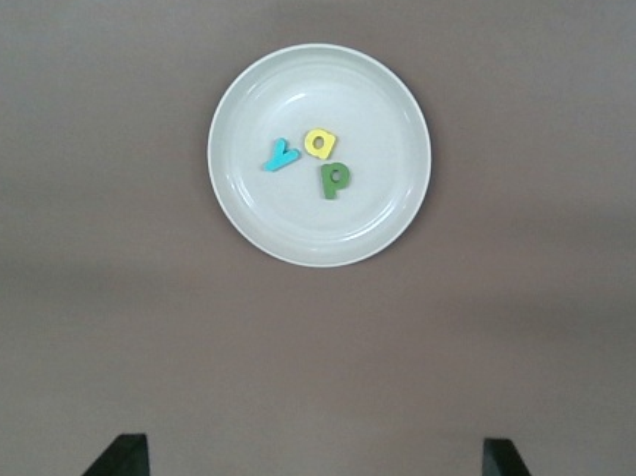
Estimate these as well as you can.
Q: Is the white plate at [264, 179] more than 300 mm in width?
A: no
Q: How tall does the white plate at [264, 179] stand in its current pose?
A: 20 mm
